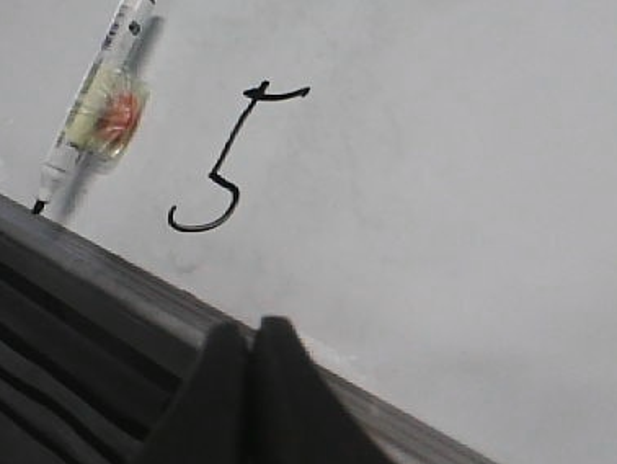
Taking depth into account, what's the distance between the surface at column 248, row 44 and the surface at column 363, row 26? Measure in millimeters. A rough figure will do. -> 63mm
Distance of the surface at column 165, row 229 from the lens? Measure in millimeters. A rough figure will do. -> 373mm
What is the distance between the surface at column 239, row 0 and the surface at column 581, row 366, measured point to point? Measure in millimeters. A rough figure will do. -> 237mm
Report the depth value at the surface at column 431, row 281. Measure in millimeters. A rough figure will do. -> 294mm
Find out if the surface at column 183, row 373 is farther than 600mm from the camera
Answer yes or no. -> no
